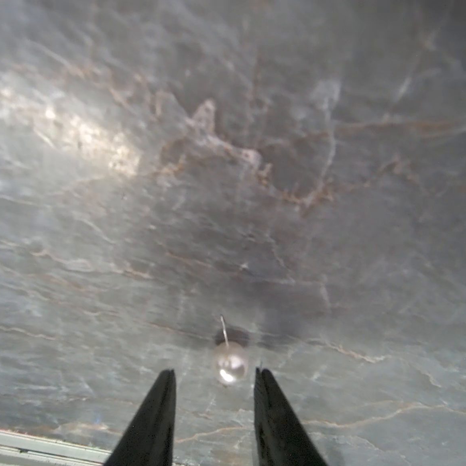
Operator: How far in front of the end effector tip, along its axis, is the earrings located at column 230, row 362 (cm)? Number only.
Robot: 1.0
